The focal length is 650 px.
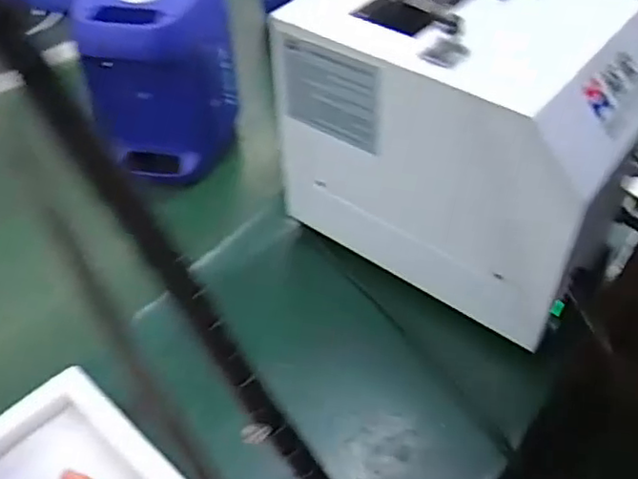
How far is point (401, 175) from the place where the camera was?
2.155ft

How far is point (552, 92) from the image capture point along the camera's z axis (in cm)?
52.8

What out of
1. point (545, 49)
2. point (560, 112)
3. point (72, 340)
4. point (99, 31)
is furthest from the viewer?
point (72, 340)

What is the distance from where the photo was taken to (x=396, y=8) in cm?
66.0

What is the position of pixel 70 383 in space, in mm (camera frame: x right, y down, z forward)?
(-228, 131, 606)

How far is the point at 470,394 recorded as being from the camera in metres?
0.63

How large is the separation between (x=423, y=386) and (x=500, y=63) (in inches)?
12.75

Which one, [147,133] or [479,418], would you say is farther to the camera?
[147,133]

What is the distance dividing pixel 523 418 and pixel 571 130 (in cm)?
28.0

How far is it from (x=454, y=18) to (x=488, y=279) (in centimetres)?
25.0

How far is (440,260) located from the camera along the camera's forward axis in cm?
66.5

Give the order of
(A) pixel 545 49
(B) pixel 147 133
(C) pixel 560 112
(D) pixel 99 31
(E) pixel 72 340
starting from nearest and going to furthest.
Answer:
(C) pixel 560 112
(A) pixel 545 49
(D) pixel 99 31
(B) pixel 147 133
(E) pixel 72 340

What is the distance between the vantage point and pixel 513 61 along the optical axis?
56.5 centimetres

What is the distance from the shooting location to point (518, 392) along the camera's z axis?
0.63m

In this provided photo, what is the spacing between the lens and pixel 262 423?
356mm

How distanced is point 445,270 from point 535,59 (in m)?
0.23

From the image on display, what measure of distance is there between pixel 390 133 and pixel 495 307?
203 millimetres

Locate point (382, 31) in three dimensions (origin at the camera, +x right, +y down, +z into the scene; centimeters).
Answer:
(6.0, -19.5, 59.4)

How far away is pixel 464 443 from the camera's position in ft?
2.00

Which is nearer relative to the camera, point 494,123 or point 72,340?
point 494,123

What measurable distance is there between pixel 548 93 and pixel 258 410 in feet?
1.16

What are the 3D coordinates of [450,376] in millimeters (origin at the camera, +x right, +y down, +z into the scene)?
(131, 136, 648)

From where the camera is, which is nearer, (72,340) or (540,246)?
(540,246)
